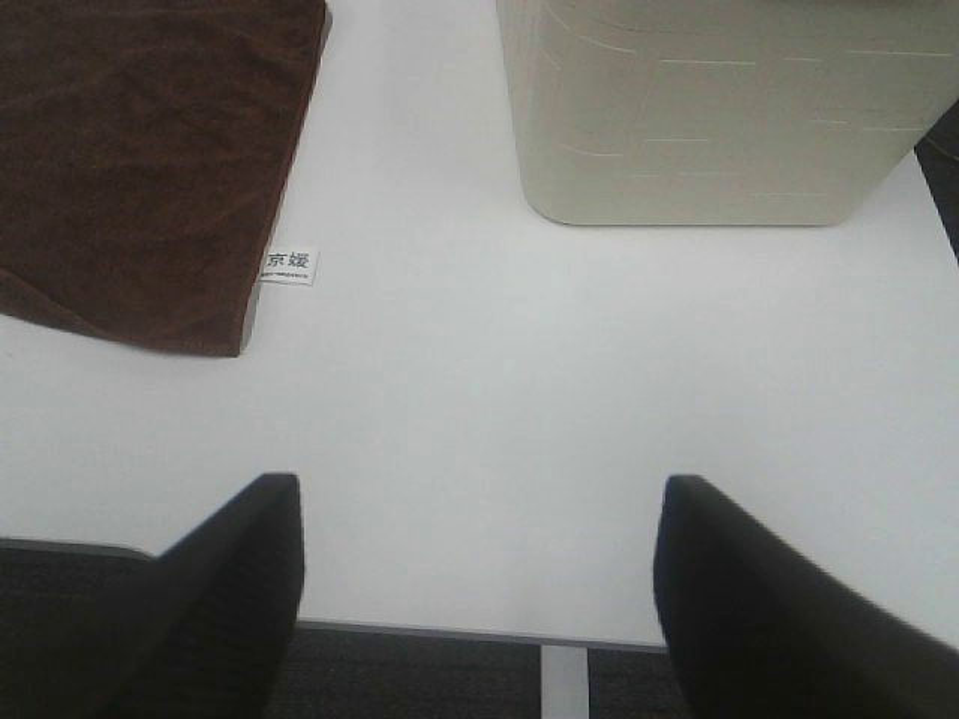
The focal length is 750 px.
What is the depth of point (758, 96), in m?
0.383
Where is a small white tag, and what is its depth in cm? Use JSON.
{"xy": [288, 265], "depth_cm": 44.2}
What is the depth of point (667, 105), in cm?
38.4
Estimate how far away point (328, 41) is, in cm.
53.3
